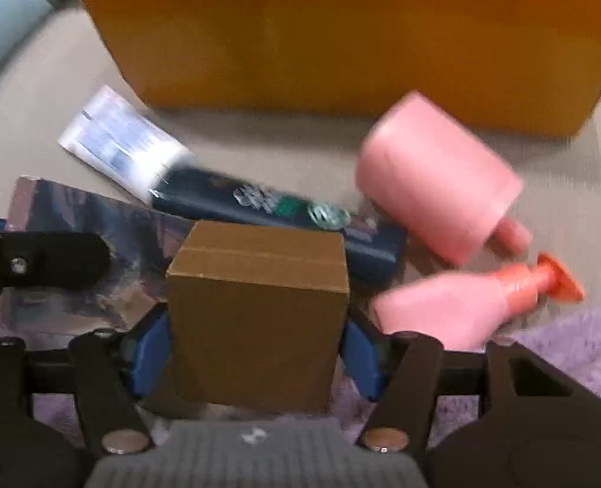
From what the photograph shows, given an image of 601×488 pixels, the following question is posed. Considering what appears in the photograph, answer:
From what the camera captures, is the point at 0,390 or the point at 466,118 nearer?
the point at 0,390

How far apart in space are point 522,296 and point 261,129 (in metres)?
0.189

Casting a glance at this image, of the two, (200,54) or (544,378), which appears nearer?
(544,378)

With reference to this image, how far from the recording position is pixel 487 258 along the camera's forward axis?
0.231 meters

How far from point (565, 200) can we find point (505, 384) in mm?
213

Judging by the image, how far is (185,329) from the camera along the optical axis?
122 mm

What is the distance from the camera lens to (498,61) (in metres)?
0.218

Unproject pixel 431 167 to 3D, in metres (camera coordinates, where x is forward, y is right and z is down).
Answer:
(0.195, 0.060, -0.034)

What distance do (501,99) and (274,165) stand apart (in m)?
0.148

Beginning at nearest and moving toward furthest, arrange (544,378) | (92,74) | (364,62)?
(544,378), (364,62), (92,74)

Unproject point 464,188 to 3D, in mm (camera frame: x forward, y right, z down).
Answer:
(188, 73, -23)

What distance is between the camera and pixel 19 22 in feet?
1.195

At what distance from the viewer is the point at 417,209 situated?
20.4cm

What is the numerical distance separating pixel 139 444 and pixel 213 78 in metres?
0.263

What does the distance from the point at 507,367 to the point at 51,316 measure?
0.146 metres

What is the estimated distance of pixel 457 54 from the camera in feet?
0.731

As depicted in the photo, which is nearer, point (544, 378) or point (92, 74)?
point (544, 378)

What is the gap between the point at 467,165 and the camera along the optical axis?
18.9 centimetres

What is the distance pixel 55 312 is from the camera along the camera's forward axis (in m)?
0.144

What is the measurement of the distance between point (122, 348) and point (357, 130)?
217 mm

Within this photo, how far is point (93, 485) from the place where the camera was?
4.6 cm

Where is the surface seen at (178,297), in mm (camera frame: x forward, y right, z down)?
(117, -33, 15)

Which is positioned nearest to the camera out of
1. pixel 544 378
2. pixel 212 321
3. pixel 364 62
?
pixel 544 378
